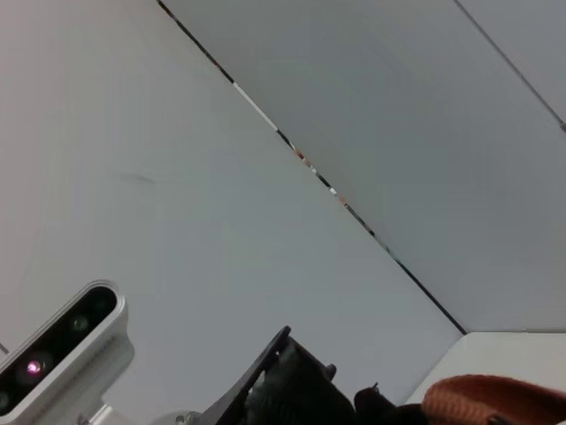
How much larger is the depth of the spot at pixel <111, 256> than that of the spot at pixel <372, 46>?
19.3 cm.
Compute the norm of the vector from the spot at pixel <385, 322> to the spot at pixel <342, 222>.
14.7 cm.
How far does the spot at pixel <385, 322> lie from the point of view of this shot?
93.6 cm.
